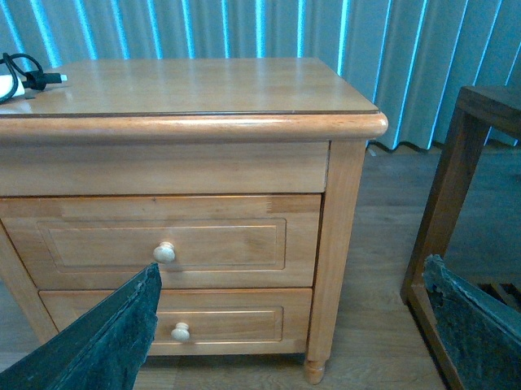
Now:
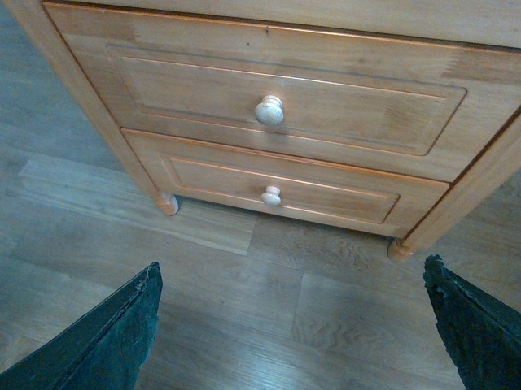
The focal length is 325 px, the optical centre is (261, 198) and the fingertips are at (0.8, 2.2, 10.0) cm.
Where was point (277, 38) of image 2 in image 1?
[161, 203]
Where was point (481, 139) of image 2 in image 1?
[310, 249]
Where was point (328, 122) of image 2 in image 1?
[209, 255]
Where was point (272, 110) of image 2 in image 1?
[165, 251]
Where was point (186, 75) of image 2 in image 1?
[99, 236]
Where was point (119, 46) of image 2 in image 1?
[47, 222]
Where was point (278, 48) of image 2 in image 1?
[163, 209]
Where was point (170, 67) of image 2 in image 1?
[87, 231]
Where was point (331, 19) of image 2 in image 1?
[191, 189]
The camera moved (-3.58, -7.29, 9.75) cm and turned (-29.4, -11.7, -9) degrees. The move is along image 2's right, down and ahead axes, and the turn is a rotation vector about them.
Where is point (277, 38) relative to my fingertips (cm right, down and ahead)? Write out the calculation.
Match in image 1: (161, 203)
Lens distortion: small
With the camera's turn undone = (161, 203) rotated by (29.4, 11.7, 9) degrees = (237, 12)
Disparity in x = 237 − 277 = -40 px
Pixels from centre = 237 − 261 = -24 px
Depth = (focal length × move right − pixels from centre × move ahead) ÷ disparity = (325 × (-3.58) − (-24) × 9.75) ÷ (-40) = (-1163.5 − (-234)) ÷ (-40) = -929.5 ÷ (-40) = 23.2 cm
Right of the camera = (x − centre x) × depth ÷ focal length = (277 − 261) × 23.2 ÷ 325 = 1.1 cm
Down from the camera = (y − centre y) × depth ÷ focal length = (38 − 198) × 23.2 ÷ 325 = -11.4 cm
From the fingertips = (right, down, depth) − fingertips = (1.1, -11.4, 23.2) − (0.8, 2.2, 10.0) = (0.3, -13.6, 13.2) cm
Between the fingers? no
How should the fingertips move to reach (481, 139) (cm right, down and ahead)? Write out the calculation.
Match in image 1: (310, 249)
Lens distortion: small
With the camera's turn undone = (310, 249) rotated by (29.4, 11.7, 9) degrees = (391, 89)
Disparity in x = 391 − 481 = -90 px
Pixels from centre = 391 − 261 = 130 px
Depth = (focal length × move right − pixels from centre × move ahead) ÷ disparity = (325 × (-3.58) − 130 × 9.75) ÷ (-90) = (-1163.5 − 1267.5) ÷ (-90) = -2431 ÷ (-90) = 27.0 cm
Right of the camera ≈ 18.5 cm
Down from the camera ≈ -5.0 cm
From the fingertips = (right, down, depth) − fingertips = (18.5, -5.0, 27.0) − (0.8, 2.2, 10.0) = (17.7, -7.2, 17.0) cm
Between the fingers? no
